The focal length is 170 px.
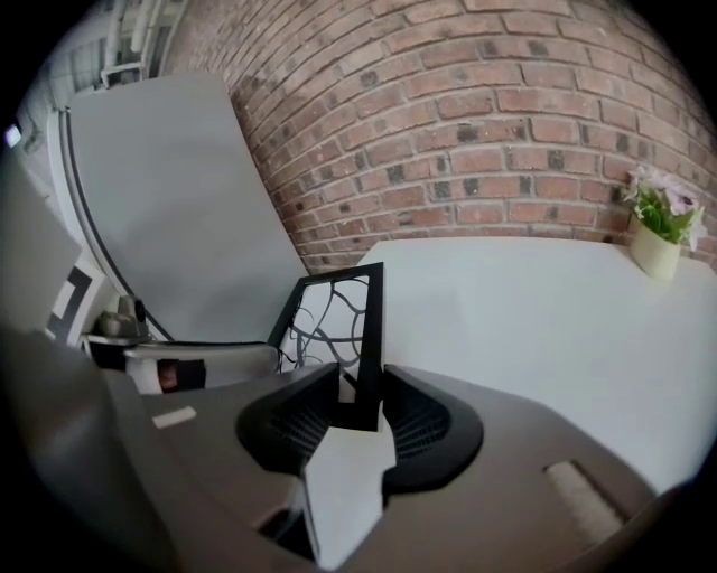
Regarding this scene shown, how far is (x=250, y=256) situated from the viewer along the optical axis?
46.0 cm

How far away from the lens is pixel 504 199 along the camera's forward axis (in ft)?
0.895

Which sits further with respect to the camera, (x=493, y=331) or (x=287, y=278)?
(x=287, y=278)

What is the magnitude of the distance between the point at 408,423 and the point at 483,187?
41.9 centimetres

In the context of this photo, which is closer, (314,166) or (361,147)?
(361,147)

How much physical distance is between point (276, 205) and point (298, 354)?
2.142 ft

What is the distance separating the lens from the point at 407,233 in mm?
438

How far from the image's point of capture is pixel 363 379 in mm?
110

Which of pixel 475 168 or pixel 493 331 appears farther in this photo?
pixel 475 168

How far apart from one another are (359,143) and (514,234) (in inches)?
16.65

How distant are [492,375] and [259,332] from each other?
1.919 feet

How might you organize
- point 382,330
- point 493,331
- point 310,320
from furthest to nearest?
1. point 493,331
2. point 310,320
3. point 382,330

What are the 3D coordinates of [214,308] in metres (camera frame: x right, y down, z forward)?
(-0.391, 0.069, 0.371)

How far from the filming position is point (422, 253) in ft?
1.171

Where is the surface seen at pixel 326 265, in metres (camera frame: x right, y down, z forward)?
(-0.136, -0.070, 0.683)

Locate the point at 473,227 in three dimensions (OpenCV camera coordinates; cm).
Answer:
(26.7, -13.0, 34.5)

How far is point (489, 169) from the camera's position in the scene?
0.255 meters

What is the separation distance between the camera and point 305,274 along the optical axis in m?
0.653

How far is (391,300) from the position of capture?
0.894 feet

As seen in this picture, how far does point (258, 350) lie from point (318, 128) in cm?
51.4

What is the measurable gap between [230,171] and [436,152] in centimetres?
54.7

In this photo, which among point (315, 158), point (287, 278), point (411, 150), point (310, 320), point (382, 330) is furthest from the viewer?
point (287, 278)

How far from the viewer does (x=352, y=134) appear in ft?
1.080
